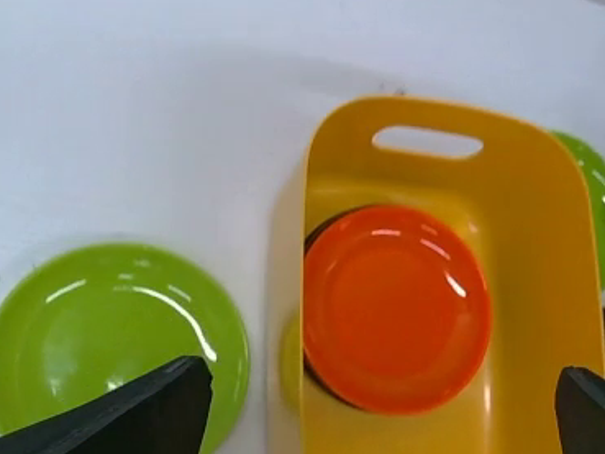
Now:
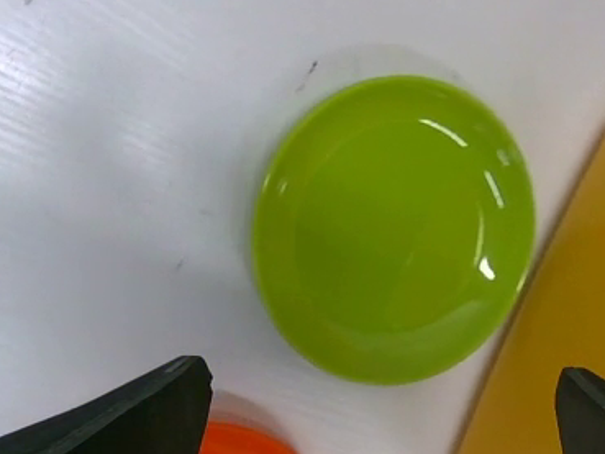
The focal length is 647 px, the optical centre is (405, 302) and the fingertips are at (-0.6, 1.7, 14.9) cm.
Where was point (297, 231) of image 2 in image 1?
[24, 399]
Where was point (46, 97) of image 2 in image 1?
out of view
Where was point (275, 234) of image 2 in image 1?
[8, 410]
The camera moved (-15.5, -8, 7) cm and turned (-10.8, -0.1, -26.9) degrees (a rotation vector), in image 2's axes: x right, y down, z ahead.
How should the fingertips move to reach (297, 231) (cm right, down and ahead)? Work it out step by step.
Match in image 1: (24, 399)
Lens distortion: small
Without the rotation = (24, 399) rotated by (10.8, 0.1, 26.9) degrees = (45, 96)
Shift in x = 45 - 297 = -252 px
Pixels from centre = 45 - 405 = -360 px
Depth = (focal length × move right - pixels from centre × move ahead) / shift = (647 × (-15.5) - (-360) × 7) / (-252) = (-10028.5 - (-2520)) / (-252) = -7508.5 / (-252) = 29.8 cm
Right of the camera = (x - centre x) × depth / focal length = (297 - 405) × 29.8 / 647 = -5.0 cm
Down from the camera = (y - centre y) × depth / focal length = (231 - 302) × 29.8 / 647 = -3.3 cm
Offset = (right, down, depth) - fingertips = (-5.0, -3.3, 29.8) - (-0.6, 1.7, 14.9) = (-4.4, -5.0, 14.9) cm
Would the fingertips close on that exact spot? no
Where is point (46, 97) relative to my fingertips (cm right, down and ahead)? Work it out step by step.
Match in image 1: out of view, so can't triangulate
Estimated depth ≈ 24.7 cm
Right of the camera ≈ -13.9 cm
Down from the camera ≈ -7.9 cm
Offset = (right, down, depth) - fingertips = (-13.9, -7.9, 24.7) - (-0.6, 1.7, 14.9) = (-13.3, -9.6, 9.8) cm
Would the fingertips close on that exact spot? no
